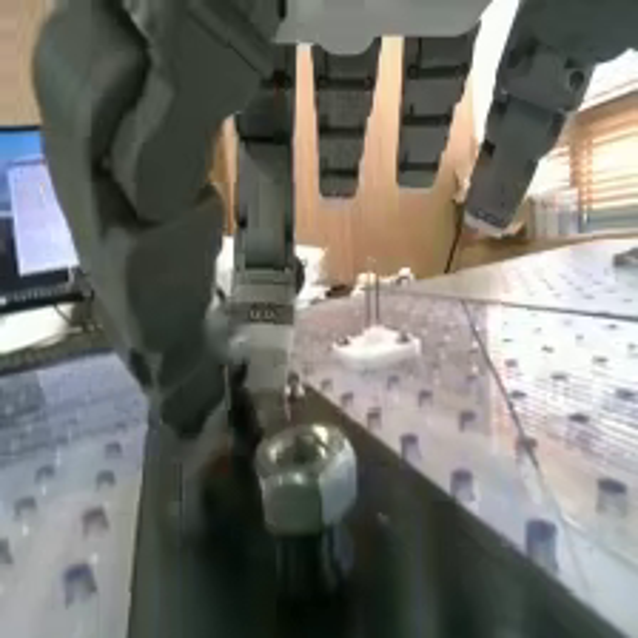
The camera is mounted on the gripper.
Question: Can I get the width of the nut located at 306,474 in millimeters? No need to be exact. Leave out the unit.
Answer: 18

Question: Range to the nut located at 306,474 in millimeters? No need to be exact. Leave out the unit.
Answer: 69

